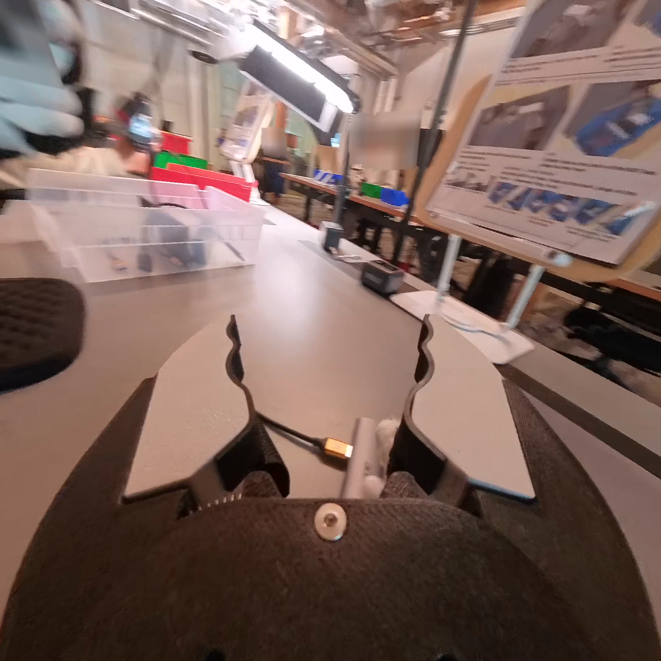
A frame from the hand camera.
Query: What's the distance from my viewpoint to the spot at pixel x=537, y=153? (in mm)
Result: Close to 379 mm.
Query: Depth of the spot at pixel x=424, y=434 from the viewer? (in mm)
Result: Around 70 mm.
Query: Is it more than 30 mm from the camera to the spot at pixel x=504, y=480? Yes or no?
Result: Yes
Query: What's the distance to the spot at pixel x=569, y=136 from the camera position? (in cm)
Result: It's about 35.5 cm away.
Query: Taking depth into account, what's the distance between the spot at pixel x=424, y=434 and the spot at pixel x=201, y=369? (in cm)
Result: Estimated: 6.9 cm.
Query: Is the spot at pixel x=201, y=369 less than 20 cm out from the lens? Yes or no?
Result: Yes
